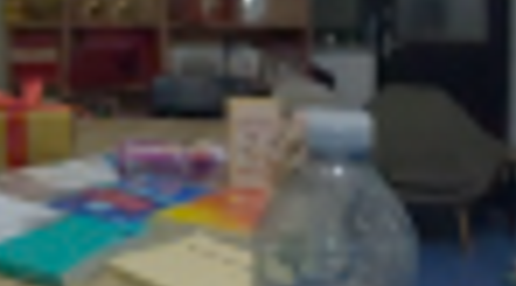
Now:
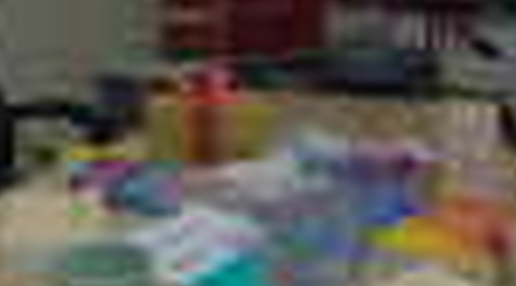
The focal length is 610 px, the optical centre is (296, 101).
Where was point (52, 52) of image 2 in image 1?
out of view
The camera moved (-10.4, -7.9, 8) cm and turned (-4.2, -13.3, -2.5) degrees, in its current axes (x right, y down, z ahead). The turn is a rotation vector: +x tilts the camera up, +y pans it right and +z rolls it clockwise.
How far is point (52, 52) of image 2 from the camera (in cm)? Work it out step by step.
In image 1: out of view, so can't triangulate
Depth ≈ 268.4 cm
